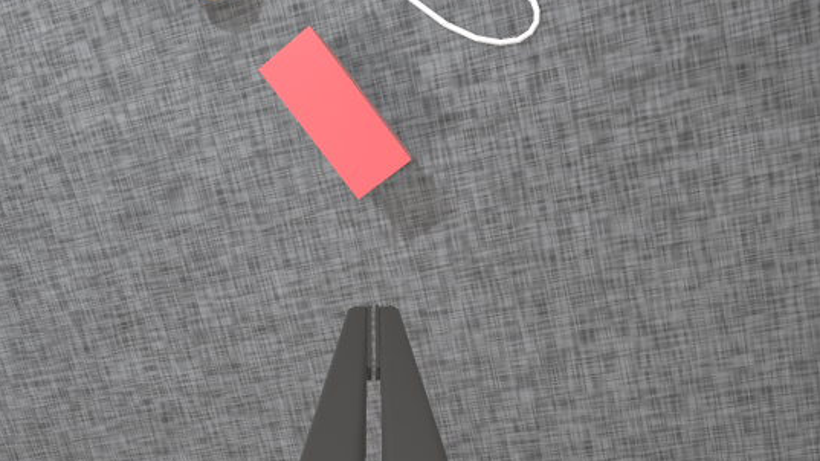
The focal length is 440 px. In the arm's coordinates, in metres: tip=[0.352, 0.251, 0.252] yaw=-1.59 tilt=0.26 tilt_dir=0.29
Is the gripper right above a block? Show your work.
Block: pixel (335, 112)
Where the gripper would land: (396, 195)
Offset right in the picture ≈ -0.033 m
Offset up in the picture ≈ 0.057 m
Picture right, in the arm's axes = (cos(yaw), sin(yaw)) = (cos(-1.59), sin(-1.59)) = (-0.019, -1.000)
Picture up, in the arm's axes = (-sin(yaw), cos(yaw)) = (1.000, -0.019)
Move = offset right × picture right + offset up × picture up = -0.033 × (-0.019, -1.000) + 0.057 × (1.000, -0.019) = (0.058, 0.032) m
New position = tip + move = (0.352, 0.251) + (0.058, 0.032) = (0.410, 0.283) m
Distance to move = √(0.058² + 0.032²) = 0.066 m
Lined up (within 0.02 m)? 0.066 ≥ 0.02, so no
